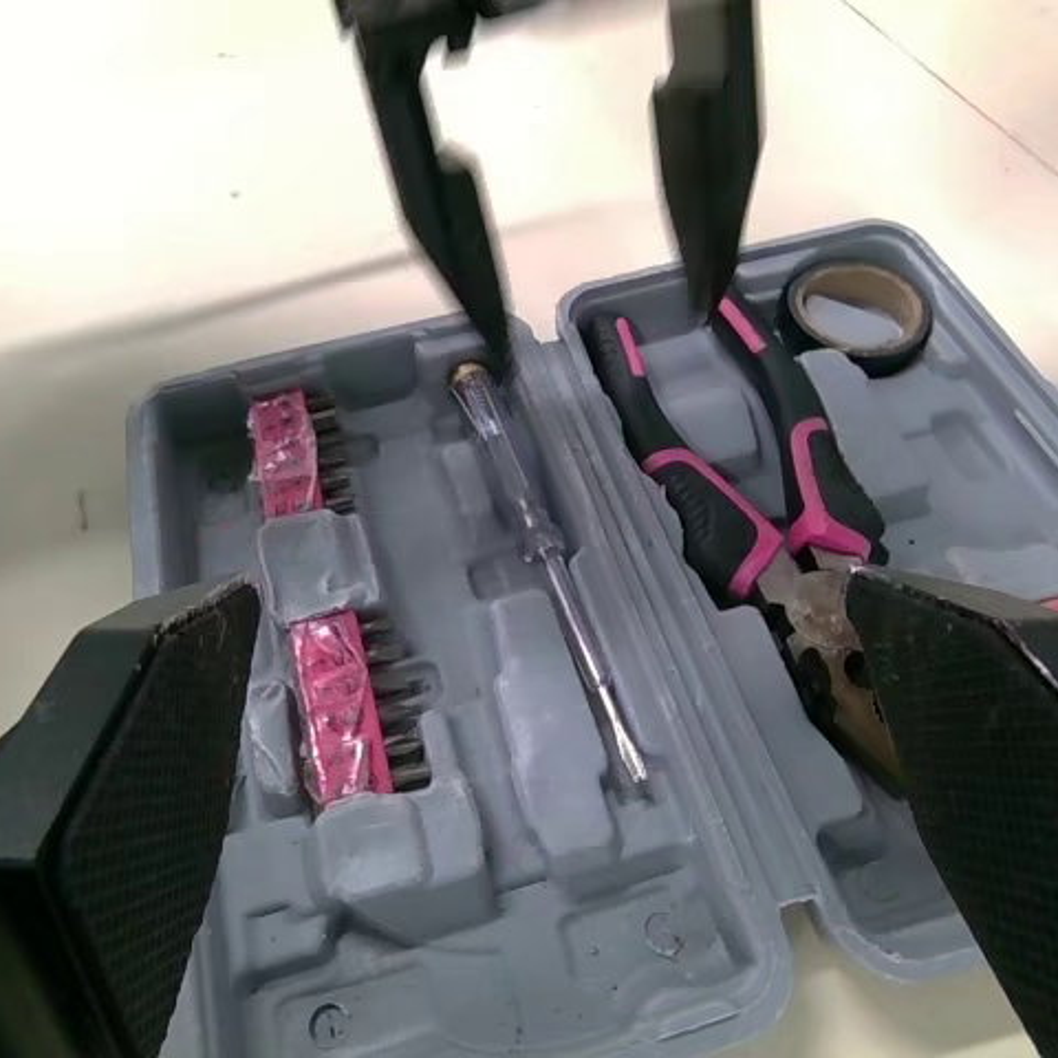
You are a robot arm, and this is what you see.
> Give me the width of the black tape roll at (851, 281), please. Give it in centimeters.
4.4
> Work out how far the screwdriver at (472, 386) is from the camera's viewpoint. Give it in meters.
0.253
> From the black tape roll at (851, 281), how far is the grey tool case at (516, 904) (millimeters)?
212
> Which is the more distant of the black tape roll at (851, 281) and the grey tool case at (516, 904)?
black tape roll
